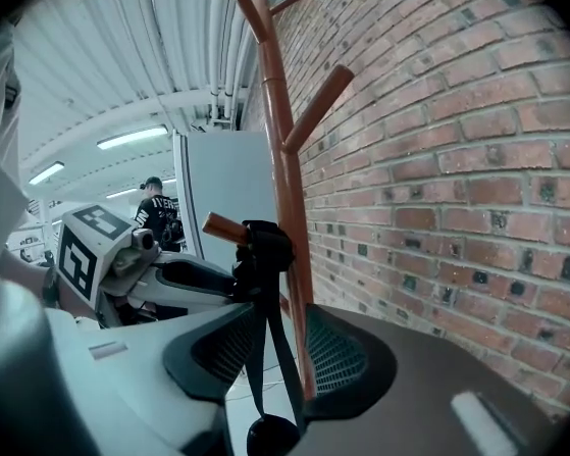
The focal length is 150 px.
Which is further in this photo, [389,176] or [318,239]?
[318,239]

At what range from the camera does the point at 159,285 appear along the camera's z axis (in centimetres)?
11.5

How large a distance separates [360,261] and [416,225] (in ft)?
0.792

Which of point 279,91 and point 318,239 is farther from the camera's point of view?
point 318,239

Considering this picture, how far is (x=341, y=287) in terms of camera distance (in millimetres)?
634

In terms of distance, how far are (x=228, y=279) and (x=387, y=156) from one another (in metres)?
0.449

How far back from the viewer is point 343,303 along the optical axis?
0.632 meters

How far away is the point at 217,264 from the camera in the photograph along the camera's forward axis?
0.680 meters

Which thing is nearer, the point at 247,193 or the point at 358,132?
the point at 358,132

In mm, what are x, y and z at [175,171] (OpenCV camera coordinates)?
(-484, -254, 582)

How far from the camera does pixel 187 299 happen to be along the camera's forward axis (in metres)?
0.114

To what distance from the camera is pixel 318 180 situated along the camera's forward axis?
65.7 cm

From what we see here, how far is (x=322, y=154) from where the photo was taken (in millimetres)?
591

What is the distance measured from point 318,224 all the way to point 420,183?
482 mm

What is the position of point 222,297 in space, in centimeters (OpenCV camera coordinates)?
(-6.0, 6.7, 13.5)

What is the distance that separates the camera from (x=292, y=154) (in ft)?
0.493

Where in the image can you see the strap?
(262, 322)

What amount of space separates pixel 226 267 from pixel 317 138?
0.715 meters
